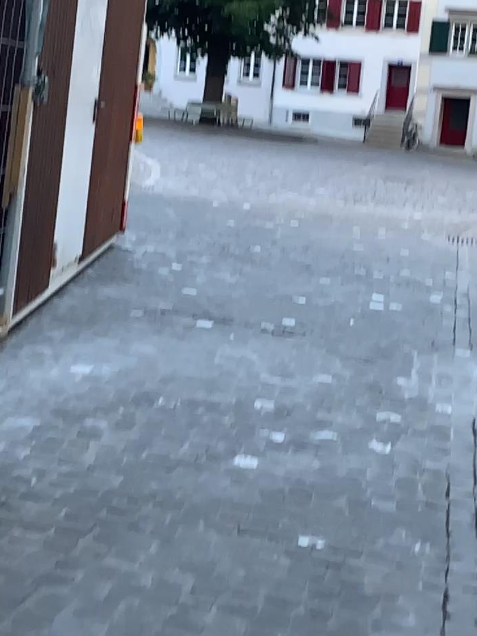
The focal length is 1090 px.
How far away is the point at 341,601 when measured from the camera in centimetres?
305

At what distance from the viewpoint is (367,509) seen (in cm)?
371

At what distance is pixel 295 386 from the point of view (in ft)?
16.4

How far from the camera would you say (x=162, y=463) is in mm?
3958

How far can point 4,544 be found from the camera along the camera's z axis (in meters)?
3.17

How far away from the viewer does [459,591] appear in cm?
319

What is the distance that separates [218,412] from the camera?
15.0 ft

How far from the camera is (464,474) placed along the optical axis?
411 centimetres

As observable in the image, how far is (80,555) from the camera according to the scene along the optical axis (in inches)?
125
